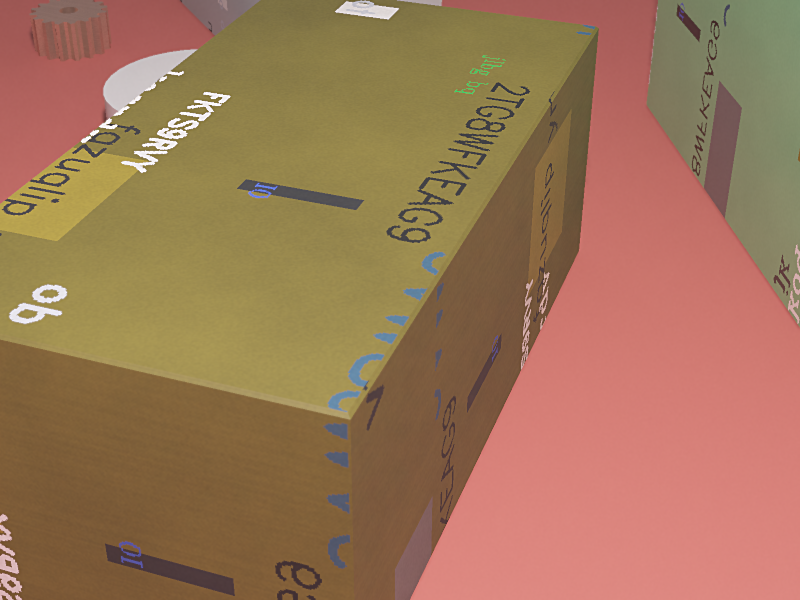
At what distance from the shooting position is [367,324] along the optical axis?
0.827ft

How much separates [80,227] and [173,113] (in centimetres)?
5.9

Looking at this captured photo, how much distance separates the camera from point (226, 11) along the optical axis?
55.3 cm

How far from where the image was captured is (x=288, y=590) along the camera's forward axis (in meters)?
0.258

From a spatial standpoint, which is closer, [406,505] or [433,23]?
[406,505]

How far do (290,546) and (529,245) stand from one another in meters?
0.126

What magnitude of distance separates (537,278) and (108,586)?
0.148 metres

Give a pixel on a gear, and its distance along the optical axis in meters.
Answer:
[70, 29], 0.546 meters

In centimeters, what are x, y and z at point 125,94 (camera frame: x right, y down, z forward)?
(-9.9, -7.4, 47.9)

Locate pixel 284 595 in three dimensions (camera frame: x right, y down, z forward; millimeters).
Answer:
(-23, 58, 259)

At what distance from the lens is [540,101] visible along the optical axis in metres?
0.338

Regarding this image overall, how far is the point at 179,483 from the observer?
9.94 inches

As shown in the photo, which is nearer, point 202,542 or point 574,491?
point 202,542

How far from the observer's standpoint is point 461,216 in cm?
28.8

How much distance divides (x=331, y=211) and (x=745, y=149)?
182 mm

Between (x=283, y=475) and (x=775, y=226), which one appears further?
(x=775, y=226)

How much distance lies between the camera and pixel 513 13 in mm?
601

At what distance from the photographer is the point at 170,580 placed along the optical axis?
26.9 cm
